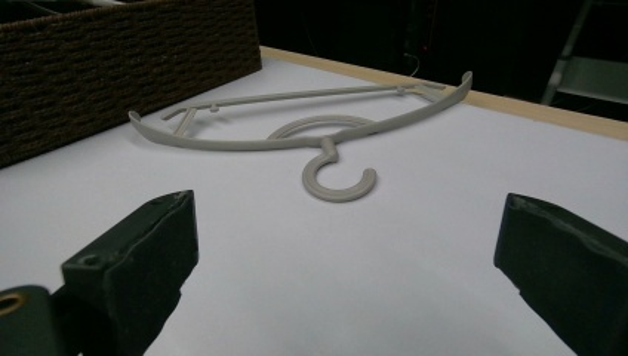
Operator: quick q: the spot at pixel (x=76, y=79) under 800 mm from the cam? True or false?
Robot: True.
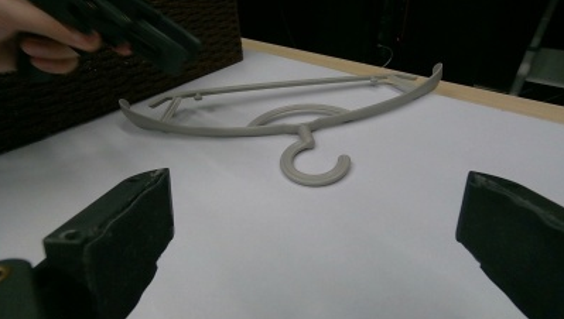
Operator: quick q: the spot at pixel (x=157, y=81) under 200 mm from the cam? True or false?
Robot: False.
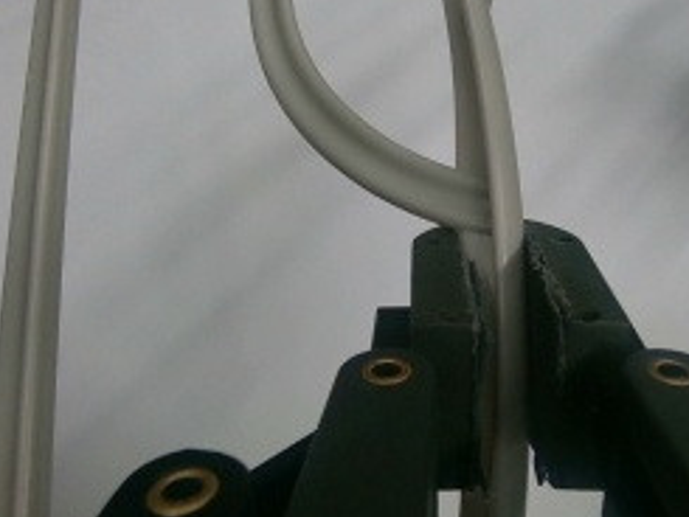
Operator: quick q: the spot at pixel (x=15, y=141) under 200 mm from the cam? True or false?
Robot: False.
